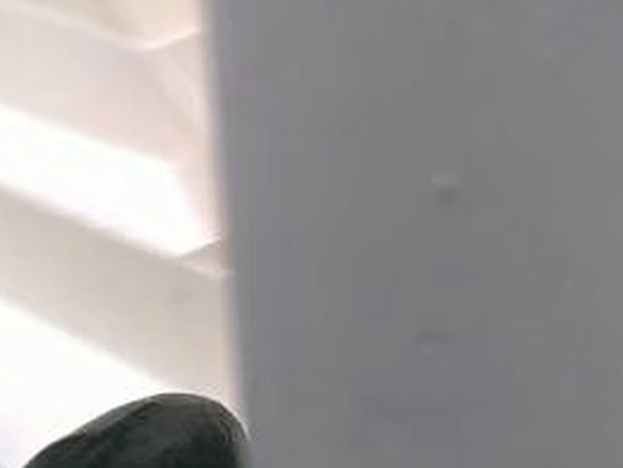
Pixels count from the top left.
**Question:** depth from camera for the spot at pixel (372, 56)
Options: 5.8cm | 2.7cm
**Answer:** 5.8cm

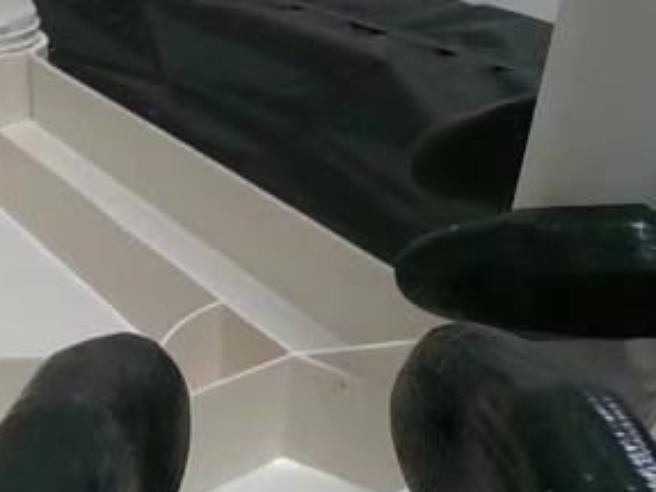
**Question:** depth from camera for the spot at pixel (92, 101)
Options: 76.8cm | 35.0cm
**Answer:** 35.0cm

